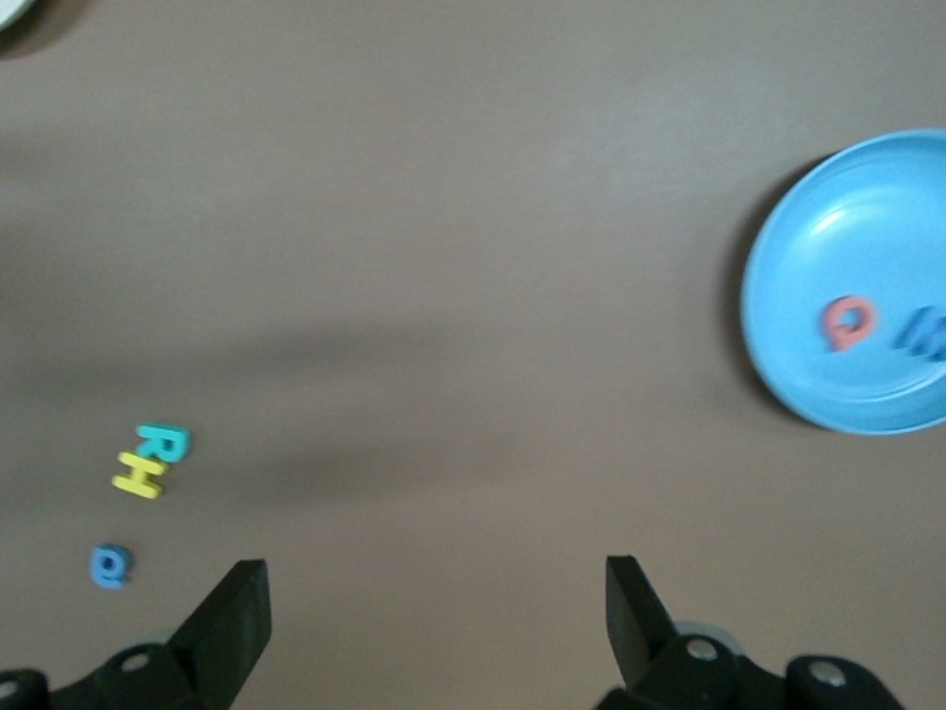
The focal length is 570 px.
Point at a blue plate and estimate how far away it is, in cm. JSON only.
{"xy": [846, 269], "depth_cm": 38.9}
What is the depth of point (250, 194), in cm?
39.0
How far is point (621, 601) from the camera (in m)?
0.130
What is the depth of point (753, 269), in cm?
37.0
